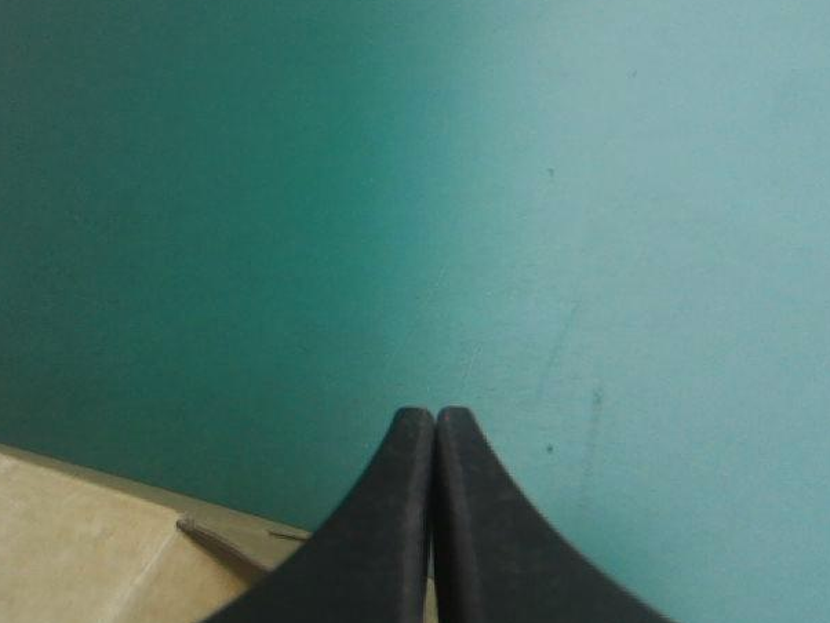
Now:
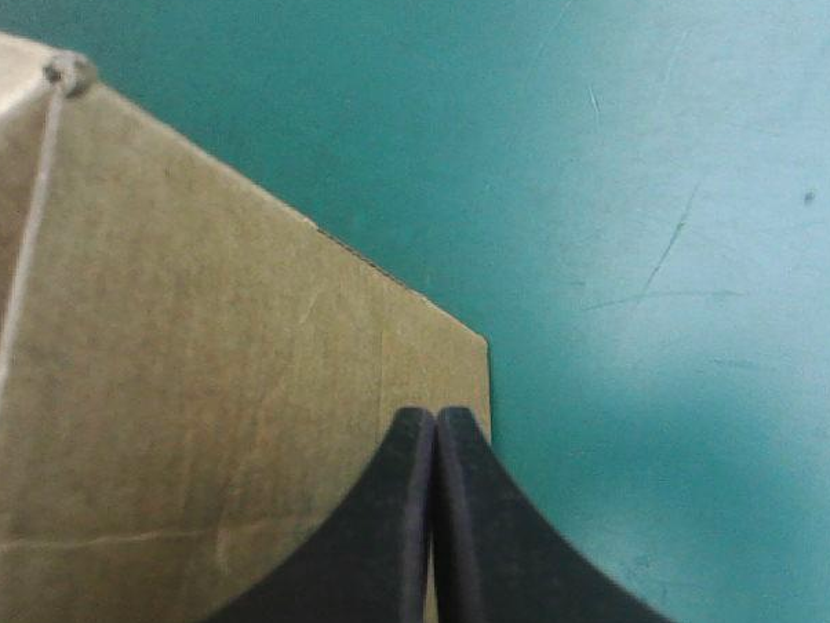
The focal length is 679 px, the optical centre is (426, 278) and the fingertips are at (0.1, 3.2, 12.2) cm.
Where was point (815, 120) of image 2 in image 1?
[548, 404]
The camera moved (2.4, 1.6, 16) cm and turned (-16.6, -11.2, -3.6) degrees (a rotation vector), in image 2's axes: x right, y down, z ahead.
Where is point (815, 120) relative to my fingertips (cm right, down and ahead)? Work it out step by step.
Match in image 1: (548, 404)
Lens distortion: small
Without the rotation = (548, 404) rotated by (16.6, 11.2, 3.6) degrees = (688, 219)
Disparity in x = 688 - 815 = -127 px
Pixels from centre = 688 - 426 = 262 px
Depth = (focal length * move right - pixels from centre * move ahead) / disparity = (679 * 2.4 - 262 * 16) / (-127) = (1629.6 - 4192) / (-127) = -2562.4 / (-127) = 20.2 cm
Right of the camera: about 11.4 cm
Down from the camera: about -4.6 cm
Offset = (right, down, depth) - fingertips = (11.4, -4.6, 20.2) - (0.1, 3.2, 12.2) = (11.3, -7.8, 8.0) cm
Between the fingers? no
